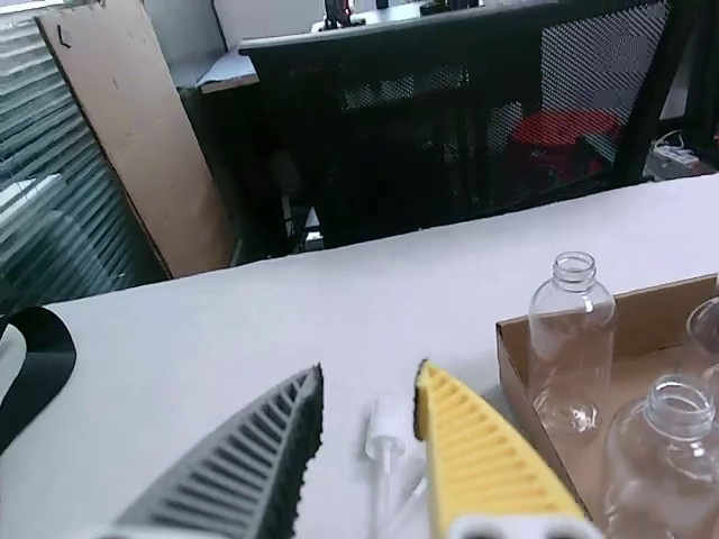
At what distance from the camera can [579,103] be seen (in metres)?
0.597

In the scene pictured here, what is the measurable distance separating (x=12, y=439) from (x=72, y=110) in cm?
83.8

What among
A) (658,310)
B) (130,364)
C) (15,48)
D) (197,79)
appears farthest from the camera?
(197,79)

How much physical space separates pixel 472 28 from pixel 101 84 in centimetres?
84.0

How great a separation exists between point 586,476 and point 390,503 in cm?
11.2

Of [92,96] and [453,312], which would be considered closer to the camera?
[453,312]

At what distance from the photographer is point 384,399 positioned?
36.0cm

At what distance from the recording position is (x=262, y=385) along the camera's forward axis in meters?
0.404

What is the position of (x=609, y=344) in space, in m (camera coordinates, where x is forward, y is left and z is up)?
(0.256, -0.125, -0.036)

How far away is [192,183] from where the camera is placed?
1.407 meters

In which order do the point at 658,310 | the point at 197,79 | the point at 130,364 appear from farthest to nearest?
the point at 197,79
the point at 130,364
the point at 658,310

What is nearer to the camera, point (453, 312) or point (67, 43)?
point (453, 312)

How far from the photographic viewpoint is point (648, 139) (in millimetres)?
652

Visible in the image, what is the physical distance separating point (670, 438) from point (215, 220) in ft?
4.768

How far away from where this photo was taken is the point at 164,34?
4.716 ft

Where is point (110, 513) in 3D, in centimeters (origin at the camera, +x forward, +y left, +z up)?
(33.8, 16.6, -16.1)

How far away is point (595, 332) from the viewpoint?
0.805ft

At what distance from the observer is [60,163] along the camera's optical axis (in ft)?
3.312

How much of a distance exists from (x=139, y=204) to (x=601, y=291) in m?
1.116

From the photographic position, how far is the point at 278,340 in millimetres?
443

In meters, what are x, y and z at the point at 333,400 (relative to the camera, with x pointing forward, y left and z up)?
(0.376, 0.020, -0.095)

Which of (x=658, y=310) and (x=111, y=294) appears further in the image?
(x=111, y=294)

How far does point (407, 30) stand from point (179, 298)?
1.165ft
